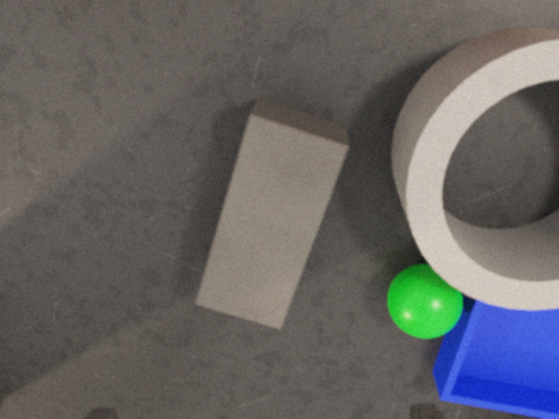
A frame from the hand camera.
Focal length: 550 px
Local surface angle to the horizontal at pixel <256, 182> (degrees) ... 0 deg
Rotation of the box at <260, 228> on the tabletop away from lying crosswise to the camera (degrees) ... 73 deg
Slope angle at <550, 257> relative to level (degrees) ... 90 deg
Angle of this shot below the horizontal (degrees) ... 67 deg
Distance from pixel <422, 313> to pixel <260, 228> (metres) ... 0.078 m
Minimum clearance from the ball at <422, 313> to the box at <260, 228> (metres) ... 0.042 m
